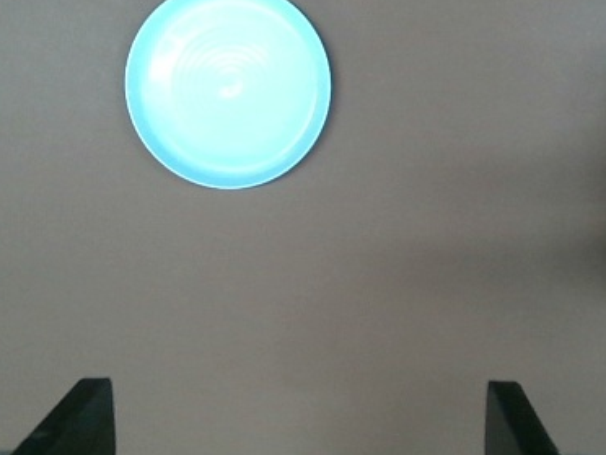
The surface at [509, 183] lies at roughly 0.58m from the camera.
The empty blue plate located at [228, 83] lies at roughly 0.58m from the camera.
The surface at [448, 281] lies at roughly 0.61m from the camera.
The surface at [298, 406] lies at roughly 0.64m from the camera.
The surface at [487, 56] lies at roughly 0.56m from the camera.
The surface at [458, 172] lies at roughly 0.59m from the camera.
